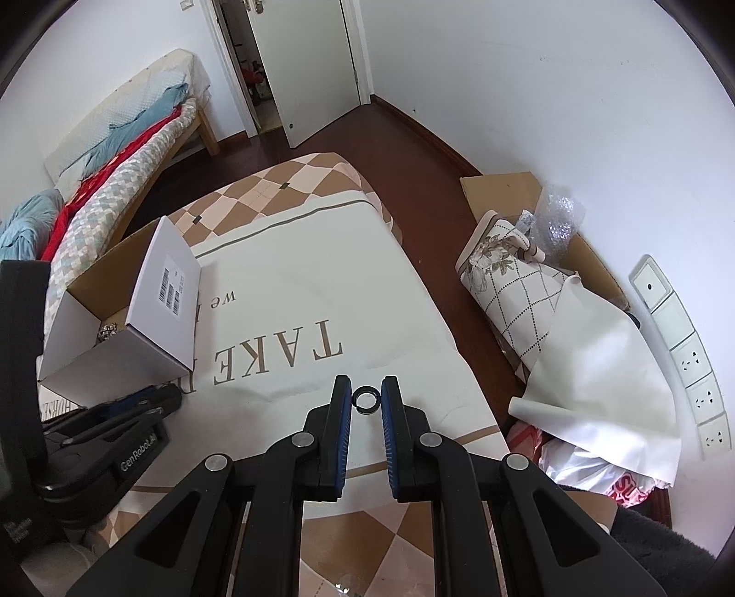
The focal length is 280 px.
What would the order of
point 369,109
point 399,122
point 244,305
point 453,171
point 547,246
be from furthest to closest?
point 369,109 > point 399,122 > point 453,171 > point 547,246 > point 244,305

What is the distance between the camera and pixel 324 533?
119mm

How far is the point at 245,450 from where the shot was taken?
0.150 m

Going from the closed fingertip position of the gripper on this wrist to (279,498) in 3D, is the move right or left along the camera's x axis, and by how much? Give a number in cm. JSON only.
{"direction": "left", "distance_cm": 2.1}

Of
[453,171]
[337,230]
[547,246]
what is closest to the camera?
[337,230]

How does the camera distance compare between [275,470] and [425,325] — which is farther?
[425,325]

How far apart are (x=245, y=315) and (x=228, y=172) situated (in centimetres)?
160.7

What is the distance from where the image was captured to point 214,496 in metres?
0.050

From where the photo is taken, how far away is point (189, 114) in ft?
3.500

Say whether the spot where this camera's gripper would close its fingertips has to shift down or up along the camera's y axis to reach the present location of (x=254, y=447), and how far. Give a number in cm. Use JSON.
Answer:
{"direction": "down", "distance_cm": 4.6}

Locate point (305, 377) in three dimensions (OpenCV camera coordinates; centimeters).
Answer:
(-3.8, 4.1, 17.3)

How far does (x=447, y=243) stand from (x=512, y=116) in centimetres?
45.7

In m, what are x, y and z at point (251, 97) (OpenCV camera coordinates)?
(-1.290, -2.455, 2.341)

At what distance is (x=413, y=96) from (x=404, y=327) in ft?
4.775

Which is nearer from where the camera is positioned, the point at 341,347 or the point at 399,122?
the point at 341,347

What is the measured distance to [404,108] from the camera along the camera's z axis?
1.294 metres

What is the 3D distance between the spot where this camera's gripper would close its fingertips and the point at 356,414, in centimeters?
3.5

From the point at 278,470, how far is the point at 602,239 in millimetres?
709

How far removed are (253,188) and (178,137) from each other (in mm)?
1250

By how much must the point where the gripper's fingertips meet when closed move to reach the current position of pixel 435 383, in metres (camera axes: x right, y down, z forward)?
(0.040, 0.005, 0.030)

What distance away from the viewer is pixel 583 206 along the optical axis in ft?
1.487

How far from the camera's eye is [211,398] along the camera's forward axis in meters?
0.172

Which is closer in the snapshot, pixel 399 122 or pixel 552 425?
pixel 552 425

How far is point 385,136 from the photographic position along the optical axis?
131.9 cm

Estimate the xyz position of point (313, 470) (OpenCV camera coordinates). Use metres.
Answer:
(-0.014, 0.043, 0.067)

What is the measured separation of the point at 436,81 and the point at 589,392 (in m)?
1.189

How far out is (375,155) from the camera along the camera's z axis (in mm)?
1194
